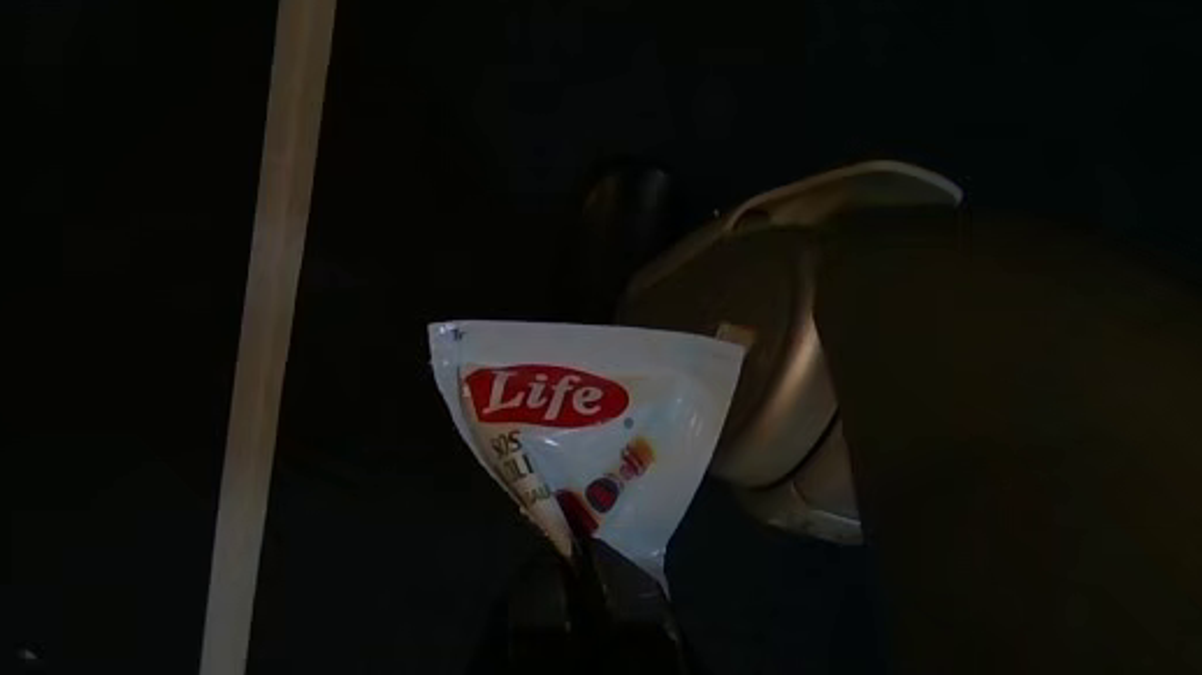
gripper opening for the small white packet: 0.03 metres
measured depth of the small white packet: 0.11 metres
